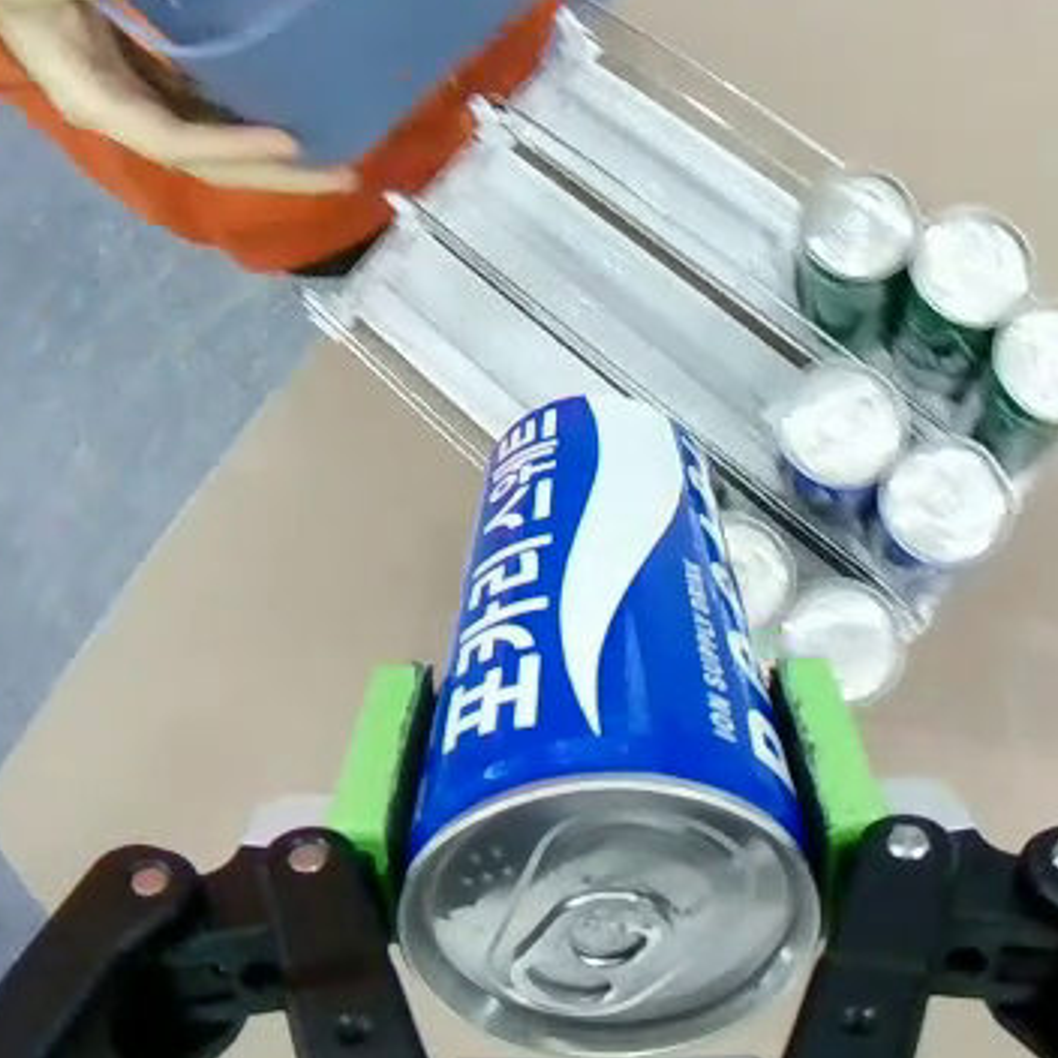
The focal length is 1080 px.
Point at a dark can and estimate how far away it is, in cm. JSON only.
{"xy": [861, 217], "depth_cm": 44.9}
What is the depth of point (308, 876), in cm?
10.0
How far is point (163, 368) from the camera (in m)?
1.688
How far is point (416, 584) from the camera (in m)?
0.590
